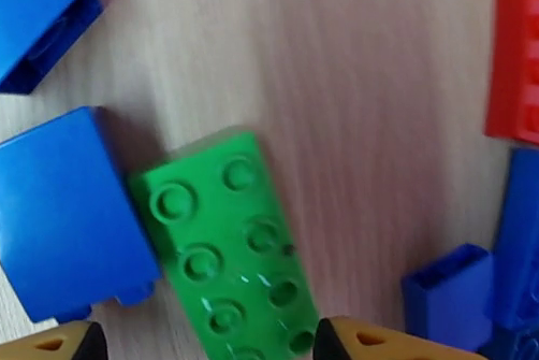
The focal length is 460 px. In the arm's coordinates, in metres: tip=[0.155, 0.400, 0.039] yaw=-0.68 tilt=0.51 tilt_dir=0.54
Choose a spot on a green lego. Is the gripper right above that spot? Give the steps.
Green lego: at (223, 252)
Going straight down, the gripper lands at: (205, 324)
Gap right in the picture ≈ 0.005 m
Gap up in the picture ≈ 0.018 m
Picture right, in the arm's axes = (cos(yaw), sin(yaw)) = (cos(-0.68), sin(-0.68)) = (0.778, -0.629)
Picture up, in the arm's axes = (-sin(yaw), cos(yaw)) = (0.629, 0.778)
Move = gap right × picture right + gap up × picture up = 0.005 × (0.778, -0.629) + 0.018 × (0.629, 0.778) = (0.015, 0.011) m
New position = tip + move = (0.155, 0.400) + (0.015, 0.011) = (0.170, 0.411) m
Length of the move = √(0.015² + 0.011²) = 0.019 m
Lined up (within 0.02 m)? 0.019 < 0.02, so yes
